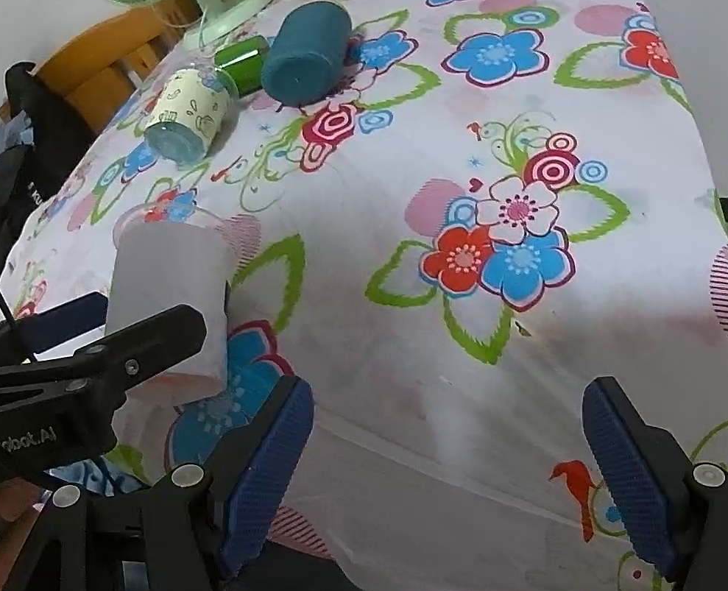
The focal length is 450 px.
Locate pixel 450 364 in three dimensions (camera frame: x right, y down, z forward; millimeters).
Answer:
(35, 29, 183)

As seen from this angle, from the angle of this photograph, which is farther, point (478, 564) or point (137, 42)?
point (137, 42)

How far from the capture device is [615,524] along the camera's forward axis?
4.92 inches

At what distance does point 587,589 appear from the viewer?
0.117 m

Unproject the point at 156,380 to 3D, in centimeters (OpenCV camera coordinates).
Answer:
(-9.8, 4.0, 19.3)

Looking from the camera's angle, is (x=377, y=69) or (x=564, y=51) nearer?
(x=564, y=51)

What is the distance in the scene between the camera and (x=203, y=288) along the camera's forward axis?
8.40 inches

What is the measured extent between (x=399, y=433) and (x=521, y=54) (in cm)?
27.2

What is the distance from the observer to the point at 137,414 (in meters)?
0.243

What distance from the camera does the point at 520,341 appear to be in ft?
0.576

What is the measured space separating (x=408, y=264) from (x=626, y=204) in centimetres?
11.1

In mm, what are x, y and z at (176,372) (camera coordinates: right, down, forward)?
(-84, 34, 188)

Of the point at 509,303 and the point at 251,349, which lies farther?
the point at 251,349

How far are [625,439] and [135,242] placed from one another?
222 millimetres

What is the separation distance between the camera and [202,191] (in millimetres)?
340

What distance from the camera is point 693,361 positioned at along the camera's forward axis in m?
0.139

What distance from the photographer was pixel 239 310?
0.250m

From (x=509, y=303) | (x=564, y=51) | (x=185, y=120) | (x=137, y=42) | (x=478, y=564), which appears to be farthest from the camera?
(x=137, y=42)

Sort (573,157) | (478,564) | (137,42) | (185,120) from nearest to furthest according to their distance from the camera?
1. (478,564)
2. (573,157)
3. (185,120)
4. (137,42)

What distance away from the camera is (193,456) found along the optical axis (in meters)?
0.211

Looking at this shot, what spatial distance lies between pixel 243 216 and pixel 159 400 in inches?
5.35

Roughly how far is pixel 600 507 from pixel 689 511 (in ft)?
0.274

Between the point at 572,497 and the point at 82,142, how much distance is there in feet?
4.354
